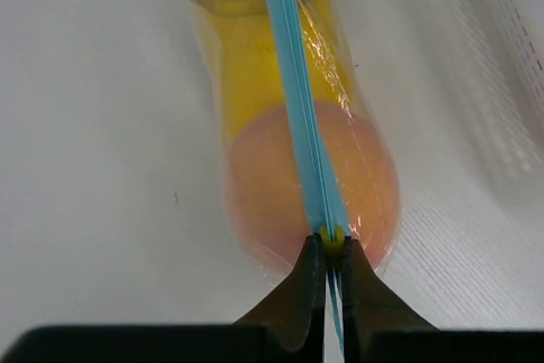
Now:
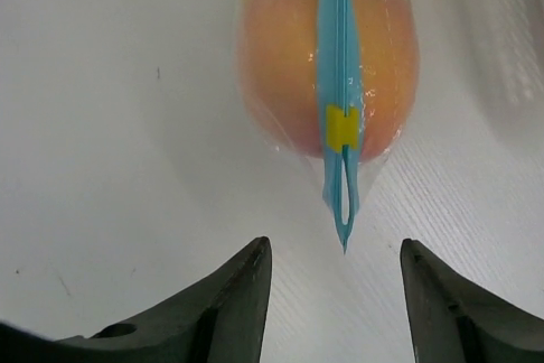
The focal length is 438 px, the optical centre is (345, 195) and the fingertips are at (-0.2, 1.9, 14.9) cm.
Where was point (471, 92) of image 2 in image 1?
[473, 173]
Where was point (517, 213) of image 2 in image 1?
[539, 283]
